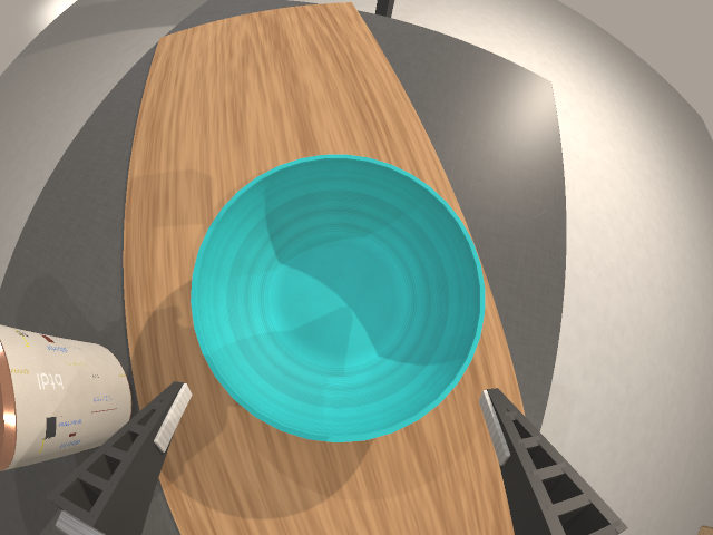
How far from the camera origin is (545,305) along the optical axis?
0.693 feet

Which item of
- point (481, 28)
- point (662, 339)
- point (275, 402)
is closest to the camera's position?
point (275, 402)

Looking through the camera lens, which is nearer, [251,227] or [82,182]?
[251,227]

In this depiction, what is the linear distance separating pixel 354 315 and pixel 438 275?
0.188 feet

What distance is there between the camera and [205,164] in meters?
0.217

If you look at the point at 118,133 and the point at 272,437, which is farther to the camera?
the point at 118,133

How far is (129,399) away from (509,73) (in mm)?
488

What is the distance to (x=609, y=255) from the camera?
46.13 inches

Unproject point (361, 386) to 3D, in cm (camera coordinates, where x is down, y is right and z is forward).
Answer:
(6.8, 0.3, 17.1)

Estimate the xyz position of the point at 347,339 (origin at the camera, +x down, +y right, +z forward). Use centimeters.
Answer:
(4.3, -0.6, 18.6)

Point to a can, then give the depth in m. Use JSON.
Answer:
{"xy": [57, 396], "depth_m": 0.093}

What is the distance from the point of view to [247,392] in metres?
0.144

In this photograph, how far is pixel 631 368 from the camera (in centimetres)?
101.5

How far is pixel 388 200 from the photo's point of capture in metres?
0.196

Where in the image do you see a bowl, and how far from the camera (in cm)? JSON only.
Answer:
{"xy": [338, 298], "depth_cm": 19.3}

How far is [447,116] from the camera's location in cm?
25.7

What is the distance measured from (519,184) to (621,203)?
5.676ft

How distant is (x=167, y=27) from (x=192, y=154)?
226.8cm

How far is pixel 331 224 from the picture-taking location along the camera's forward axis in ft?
0.668
